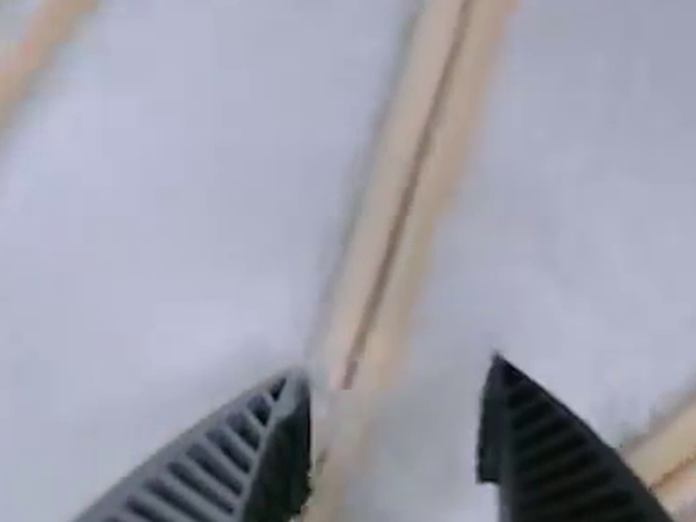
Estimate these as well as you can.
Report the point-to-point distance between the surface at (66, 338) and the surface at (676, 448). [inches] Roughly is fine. I get 4 in.
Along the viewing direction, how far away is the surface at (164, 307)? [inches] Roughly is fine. Its depth is about 6 in.
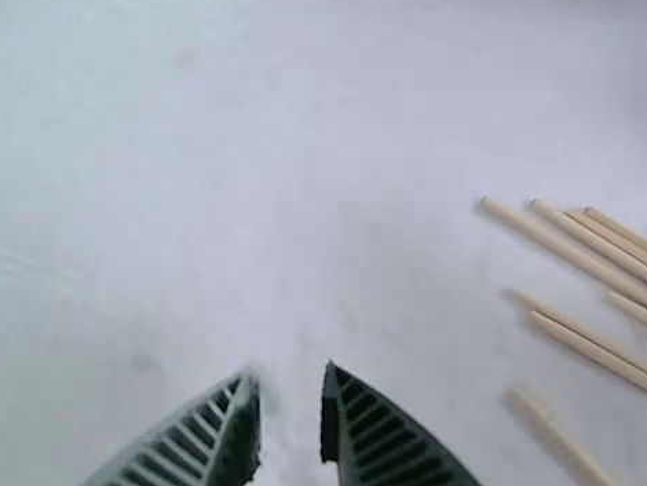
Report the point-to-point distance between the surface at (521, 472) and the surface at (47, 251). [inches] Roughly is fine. I get 9 in.
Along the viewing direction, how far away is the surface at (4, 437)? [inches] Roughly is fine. Its depth is about 10 in.
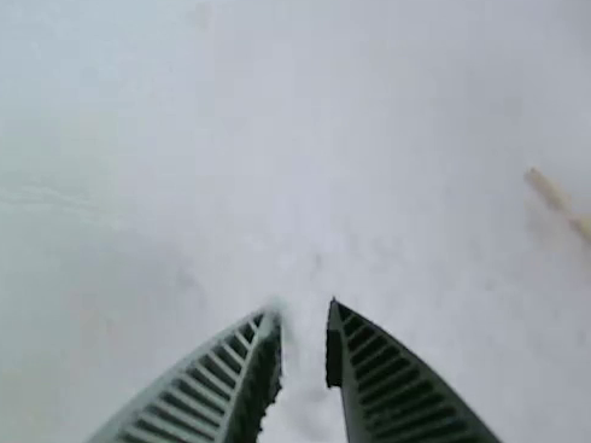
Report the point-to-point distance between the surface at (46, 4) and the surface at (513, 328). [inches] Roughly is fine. I get 15 in.
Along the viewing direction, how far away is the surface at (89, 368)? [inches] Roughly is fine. Its depth is about 11 in.
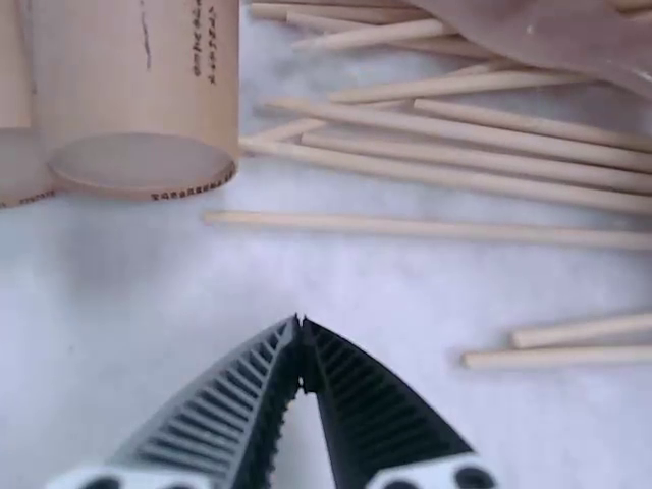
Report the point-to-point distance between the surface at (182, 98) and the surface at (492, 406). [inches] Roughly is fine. I get 5 in.
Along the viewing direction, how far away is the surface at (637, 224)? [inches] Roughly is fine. Its depth is about 6 in.
